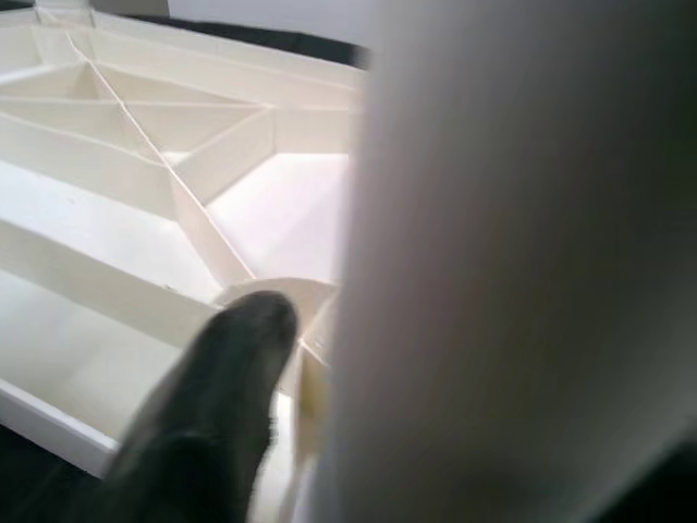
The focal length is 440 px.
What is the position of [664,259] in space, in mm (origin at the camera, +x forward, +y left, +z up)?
(53, -38, 0)

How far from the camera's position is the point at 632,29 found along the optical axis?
0.053 metres

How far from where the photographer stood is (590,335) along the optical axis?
0.061 metres

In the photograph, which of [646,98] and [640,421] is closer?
[646,98]

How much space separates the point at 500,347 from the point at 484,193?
22mm

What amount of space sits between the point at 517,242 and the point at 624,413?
0.119ft

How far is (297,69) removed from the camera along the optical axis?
30.5cm

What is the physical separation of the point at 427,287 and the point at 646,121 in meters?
0.037

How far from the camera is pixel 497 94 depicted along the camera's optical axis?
6.2cm

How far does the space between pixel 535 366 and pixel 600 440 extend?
2.1 centimetres

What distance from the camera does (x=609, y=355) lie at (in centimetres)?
6.3

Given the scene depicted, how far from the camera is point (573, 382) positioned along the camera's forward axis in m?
0.064

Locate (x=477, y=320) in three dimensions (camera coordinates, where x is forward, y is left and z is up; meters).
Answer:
(0.064, -0.019, -0.009)

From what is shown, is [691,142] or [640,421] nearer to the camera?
[691,142]

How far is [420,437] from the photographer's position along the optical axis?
6.9 centimetres

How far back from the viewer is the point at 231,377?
66mm

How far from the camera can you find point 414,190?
0.299 feet

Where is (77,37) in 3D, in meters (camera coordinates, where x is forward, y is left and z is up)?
(0.370, 0.228, 0.185)
